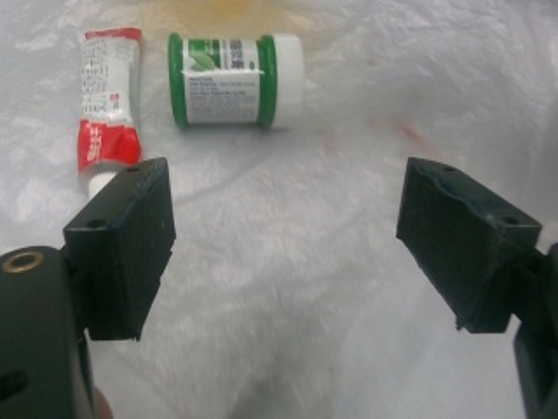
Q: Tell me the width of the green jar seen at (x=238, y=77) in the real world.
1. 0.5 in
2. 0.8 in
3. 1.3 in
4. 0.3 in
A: 3
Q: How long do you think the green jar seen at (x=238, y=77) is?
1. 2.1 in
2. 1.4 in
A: 1
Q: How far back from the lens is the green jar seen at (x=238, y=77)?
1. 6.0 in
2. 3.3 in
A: 1
